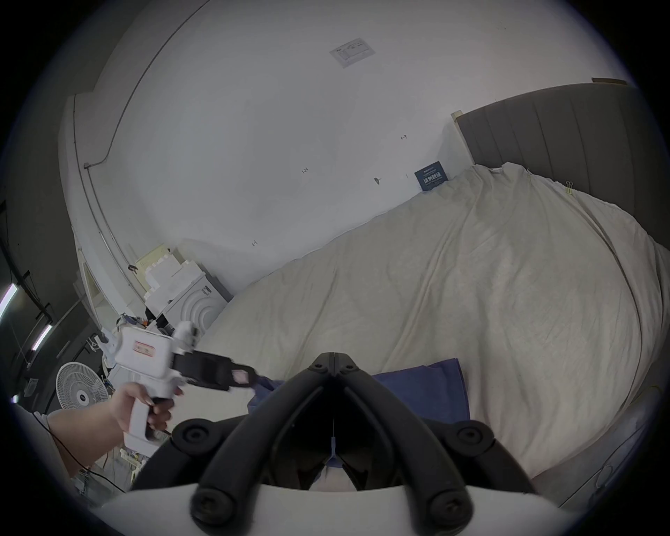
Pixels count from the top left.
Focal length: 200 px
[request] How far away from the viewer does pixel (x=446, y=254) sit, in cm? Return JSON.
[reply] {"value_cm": 45}
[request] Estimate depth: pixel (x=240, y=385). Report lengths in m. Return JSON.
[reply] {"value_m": 0.22}
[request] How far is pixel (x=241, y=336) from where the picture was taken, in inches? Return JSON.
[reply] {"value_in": 30}
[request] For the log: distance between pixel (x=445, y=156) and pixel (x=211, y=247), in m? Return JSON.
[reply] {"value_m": 1.87}
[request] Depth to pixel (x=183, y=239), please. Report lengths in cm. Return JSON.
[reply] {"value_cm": 150}
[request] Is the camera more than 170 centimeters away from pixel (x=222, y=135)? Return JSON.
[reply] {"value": false}
